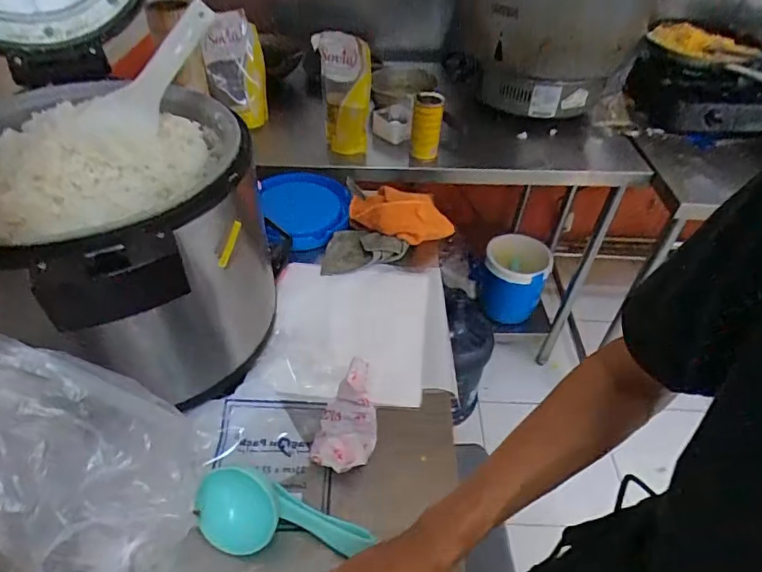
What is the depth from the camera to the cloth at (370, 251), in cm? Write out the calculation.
Edge pixels: (321, 258), (409, 246)
Real size across the line of sight ≈ 16.3 cm
Apparent size = √((409 − 321)² + (258 − 246)²) = 89 px
Focal length ≈ 490 px
Depth = focal length × real size / apparent size = 490 × 16.3 / 89 = 89.7 cm
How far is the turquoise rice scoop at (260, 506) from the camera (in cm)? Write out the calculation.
Edge pixels: (206, 473), (358, 553)
Real size across the line of sight ≈ 19.3 cm
Apparent size = √((358 − 206)² + (553 − 473)²) = 172 px
Depth = focal length × real size / apparent size = 490 × 19.3 / 172 = 55.0 cm
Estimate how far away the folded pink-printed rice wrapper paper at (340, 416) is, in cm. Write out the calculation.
Edge pixels: (366, 361), (324, 466)
Real size across the line of sight ≈ 14.1 cm
Apparent size = √((366 − 324)² + (466 − 361)²) = 113 px
Depth = focal length × real size / apparent size = 490 × 14.1 / 113 = 61.1 cm
